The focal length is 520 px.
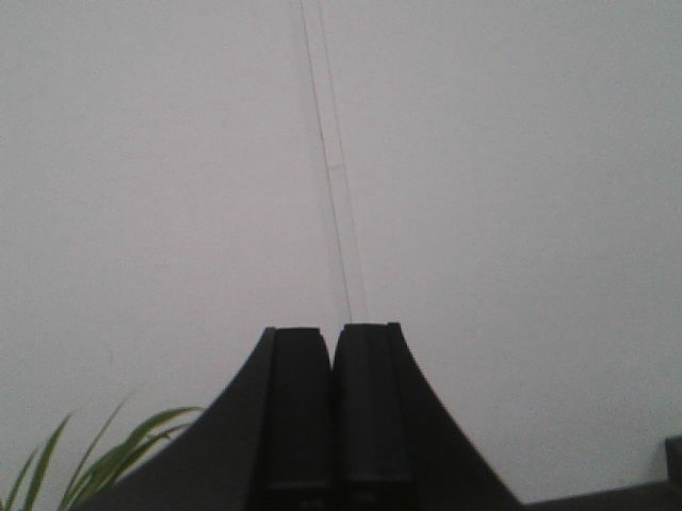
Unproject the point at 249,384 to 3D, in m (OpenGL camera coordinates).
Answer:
(-0.014, -0.026, -0.090)

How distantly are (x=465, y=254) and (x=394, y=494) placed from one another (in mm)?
764

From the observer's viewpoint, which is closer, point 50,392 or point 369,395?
point 369,395

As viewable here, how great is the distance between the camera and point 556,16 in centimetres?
79.8

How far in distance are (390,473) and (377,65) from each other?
0.777 m

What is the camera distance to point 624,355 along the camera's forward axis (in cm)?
81.9

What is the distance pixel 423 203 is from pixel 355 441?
0.740 m

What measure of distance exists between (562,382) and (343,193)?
0.446 meters

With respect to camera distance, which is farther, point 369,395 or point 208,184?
point 208,184

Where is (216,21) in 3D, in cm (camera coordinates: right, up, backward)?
(-16.7, 31.4, -78.2)

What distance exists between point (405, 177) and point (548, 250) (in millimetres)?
247

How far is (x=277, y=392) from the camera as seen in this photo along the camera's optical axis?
0.092m

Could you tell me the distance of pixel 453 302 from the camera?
80.8cm

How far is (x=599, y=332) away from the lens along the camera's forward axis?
32.15 inches

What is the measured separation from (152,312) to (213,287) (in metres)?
0.097

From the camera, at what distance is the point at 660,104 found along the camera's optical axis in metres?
0.809

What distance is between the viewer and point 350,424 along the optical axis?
82 mm

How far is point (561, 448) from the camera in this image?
82.2 centimetres

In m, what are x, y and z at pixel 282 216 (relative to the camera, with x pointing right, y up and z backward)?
(-0.071, 0.025, -0.795)

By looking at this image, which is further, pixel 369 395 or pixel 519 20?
pixel 519 20

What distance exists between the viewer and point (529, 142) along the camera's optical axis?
0.804 metres
